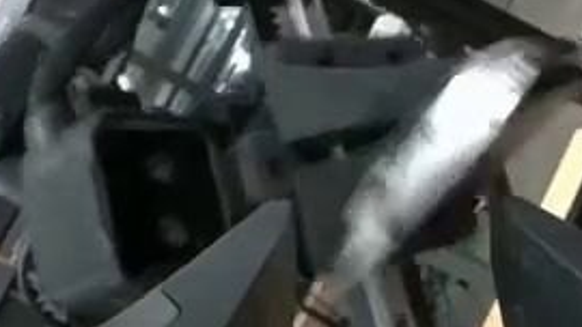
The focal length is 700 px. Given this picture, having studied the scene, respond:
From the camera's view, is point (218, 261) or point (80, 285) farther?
point (80, 285)

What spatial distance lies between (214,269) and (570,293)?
40 millimetres

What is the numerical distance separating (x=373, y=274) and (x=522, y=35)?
49.9cm

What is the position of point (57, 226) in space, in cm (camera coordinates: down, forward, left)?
(1.8, 21.0, 6.8)

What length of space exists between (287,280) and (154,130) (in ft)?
0.43

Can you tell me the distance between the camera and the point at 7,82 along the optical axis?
0.27 metres

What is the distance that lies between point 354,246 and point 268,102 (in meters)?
0.05

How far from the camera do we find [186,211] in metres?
0.22

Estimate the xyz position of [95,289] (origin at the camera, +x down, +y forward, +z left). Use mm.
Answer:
(35, 200, 54)

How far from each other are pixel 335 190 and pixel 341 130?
18mm

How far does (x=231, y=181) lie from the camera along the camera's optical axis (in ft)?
0.76

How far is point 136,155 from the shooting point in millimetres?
209

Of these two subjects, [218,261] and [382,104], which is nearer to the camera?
[218,261]

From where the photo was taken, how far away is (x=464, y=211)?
0.21m

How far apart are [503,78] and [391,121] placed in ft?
0.13

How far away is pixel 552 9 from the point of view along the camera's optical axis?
171.06 inches

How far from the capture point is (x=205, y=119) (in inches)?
9.30

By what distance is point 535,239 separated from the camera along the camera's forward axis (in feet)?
0.29

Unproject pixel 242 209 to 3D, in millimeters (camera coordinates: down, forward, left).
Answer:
(14, 226, 15)

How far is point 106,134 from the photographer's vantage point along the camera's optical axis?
0.671 ft
